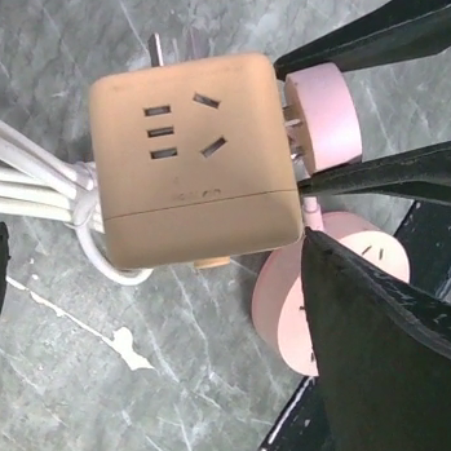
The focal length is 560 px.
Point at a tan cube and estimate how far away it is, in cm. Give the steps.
Position in the image: (188, 158)
Edge pixels: (176, 63), (210, 260)
Apparent span = √((210 − 176)² + (260 − 63)²) = 200 px
Real span ≈ 5.6 cm
Depth = focal length × real span / apparent span = 560 × 5.6 / 200 = 15.7 cm
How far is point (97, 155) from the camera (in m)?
0.161
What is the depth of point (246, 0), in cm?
33.5
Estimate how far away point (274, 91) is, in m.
0.157
